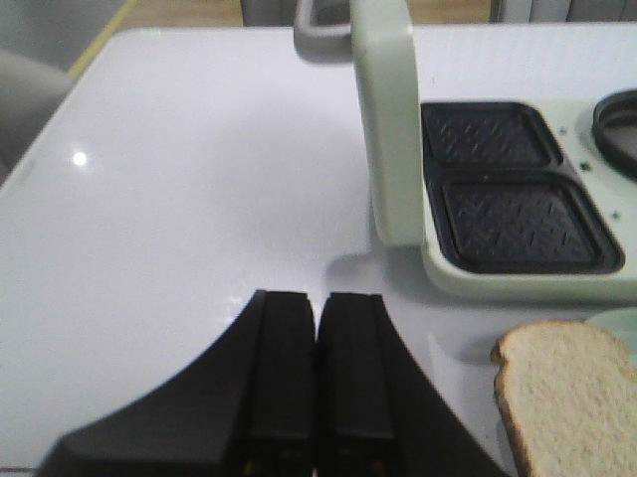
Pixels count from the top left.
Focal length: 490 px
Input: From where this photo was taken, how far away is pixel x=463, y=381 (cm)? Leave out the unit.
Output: 36.7
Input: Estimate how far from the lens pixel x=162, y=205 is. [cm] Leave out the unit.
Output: 51.2
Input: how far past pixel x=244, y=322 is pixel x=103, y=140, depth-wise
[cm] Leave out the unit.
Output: 49.6
